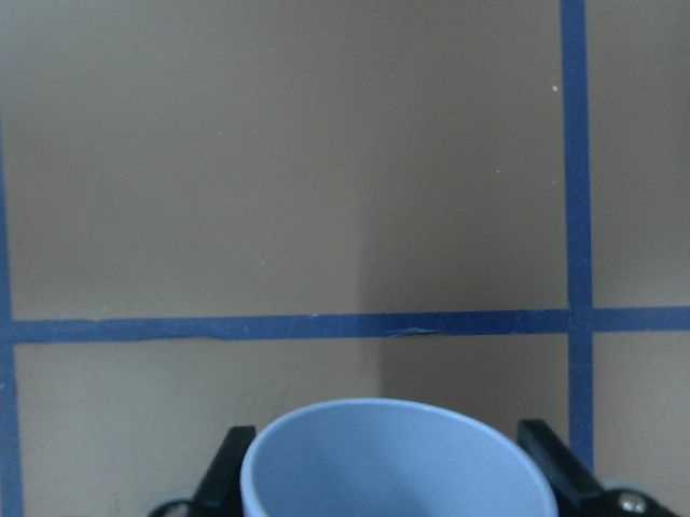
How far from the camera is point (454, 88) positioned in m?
0.200

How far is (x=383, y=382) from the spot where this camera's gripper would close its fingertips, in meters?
0.045

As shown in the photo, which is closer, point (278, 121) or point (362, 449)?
point (362, 449)

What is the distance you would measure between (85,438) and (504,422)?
17.3 centimetres

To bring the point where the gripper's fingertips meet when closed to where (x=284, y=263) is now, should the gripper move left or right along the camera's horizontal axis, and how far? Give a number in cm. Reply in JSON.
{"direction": "left", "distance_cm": 3.8}

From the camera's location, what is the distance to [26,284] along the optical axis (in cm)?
20.5

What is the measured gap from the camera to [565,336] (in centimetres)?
20.3

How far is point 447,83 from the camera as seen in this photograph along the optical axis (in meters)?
0.200

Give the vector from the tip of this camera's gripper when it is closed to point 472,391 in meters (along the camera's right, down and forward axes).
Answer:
(0.039, -0.004, 0.044)

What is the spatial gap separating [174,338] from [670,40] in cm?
23.3

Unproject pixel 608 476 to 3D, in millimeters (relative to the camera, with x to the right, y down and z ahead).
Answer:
(108, 90, 206)

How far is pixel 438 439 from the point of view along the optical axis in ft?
0.489

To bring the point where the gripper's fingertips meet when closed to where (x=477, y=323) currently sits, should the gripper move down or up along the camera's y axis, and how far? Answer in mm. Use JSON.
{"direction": "up", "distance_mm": 32}

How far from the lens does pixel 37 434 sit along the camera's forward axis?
0.208 metres

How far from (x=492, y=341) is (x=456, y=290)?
2.6cm

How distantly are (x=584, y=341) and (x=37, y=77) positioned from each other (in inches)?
9.72

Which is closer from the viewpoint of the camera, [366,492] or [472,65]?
[366,492]

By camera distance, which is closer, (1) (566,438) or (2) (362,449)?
(2) (362,449)

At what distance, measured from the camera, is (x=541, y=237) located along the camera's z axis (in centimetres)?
20.1

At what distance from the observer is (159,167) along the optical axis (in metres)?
0.203

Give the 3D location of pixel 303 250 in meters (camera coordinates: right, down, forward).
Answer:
(-0.017, -0.004, 0.203)

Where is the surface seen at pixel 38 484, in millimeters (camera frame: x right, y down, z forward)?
(-129, 94, 209)

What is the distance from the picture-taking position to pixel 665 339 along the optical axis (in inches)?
7.99

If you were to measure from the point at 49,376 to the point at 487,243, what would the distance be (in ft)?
0.618

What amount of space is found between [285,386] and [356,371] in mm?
30
